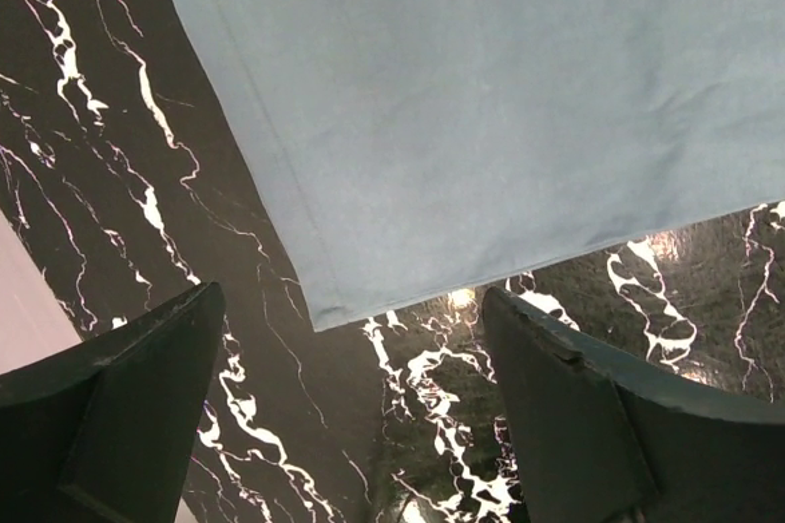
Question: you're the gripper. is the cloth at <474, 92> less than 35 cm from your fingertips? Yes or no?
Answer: Yes.

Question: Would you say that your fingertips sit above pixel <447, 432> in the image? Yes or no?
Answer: Yes.

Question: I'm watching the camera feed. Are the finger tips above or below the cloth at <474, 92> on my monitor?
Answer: Below.

